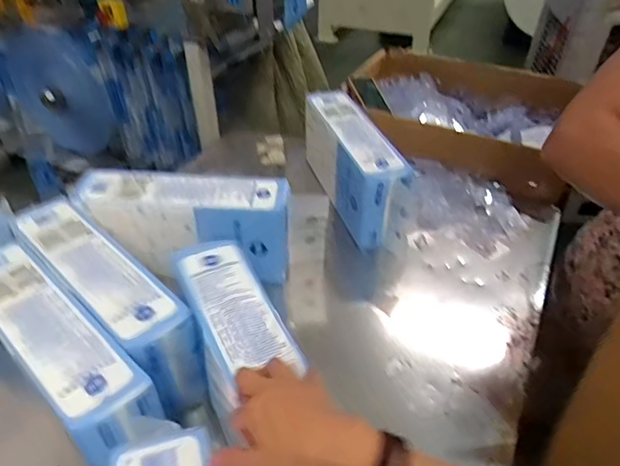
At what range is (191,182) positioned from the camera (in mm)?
757

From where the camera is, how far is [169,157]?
5.920 feet

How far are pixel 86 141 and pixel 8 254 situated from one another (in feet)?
4.890

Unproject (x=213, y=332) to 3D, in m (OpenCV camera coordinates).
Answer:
(-0.109, 0.112, 0.526)

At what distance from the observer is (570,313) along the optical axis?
2.821 feet

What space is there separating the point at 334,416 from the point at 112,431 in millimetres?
240

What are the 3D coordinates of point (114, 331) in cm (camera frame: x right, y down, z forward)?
(-22.2, 11.3, 53.0)

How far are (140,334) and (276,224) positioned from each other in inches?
11.18

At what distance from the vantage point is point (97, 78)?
1681 millimetres

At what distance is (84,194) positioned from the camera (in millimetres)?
730

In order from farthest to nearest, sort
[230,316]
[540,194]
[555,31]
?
1. [555,31]
2. [540,194]
3. [230,316]

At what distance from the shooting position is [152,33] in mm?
1483

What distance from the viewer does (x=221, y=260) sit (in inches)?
24.19

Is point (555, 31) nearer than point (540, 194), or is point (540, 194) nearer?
point (540, 194)

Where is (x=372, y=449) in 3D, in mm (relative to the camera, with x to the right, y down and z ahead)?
(48, 167, 359)

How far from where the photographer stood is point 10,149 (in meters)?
2.175

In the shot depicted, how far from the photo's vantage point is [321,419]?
379mm

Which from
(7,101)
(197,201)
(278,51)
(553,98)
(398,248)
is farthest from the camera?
(7,101)

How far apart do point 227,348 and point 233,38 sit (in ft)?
4.125

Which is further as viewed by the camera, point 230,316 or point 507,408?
point 507,408

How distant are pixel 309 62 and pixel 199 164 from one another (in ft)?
1.673

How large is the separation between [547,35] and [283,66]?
0.815 meters

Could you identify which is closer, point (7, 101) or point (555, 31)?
point (555, 31)
